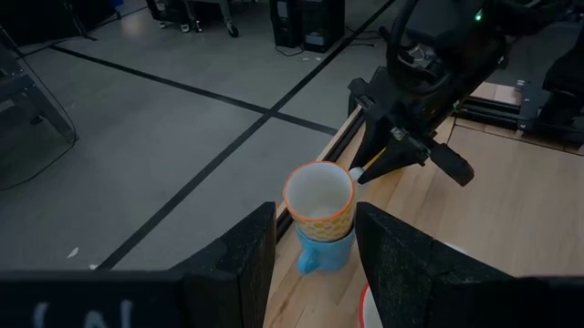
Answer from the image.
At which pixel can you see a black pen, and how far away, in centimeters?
Not found.
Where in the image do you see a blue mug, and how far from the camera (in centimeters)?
column 321, row 252, 40.0 centimeters
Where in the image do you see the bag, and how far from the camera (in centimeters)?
Not found.
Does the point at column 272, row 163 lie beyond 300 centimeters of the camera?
Nope.
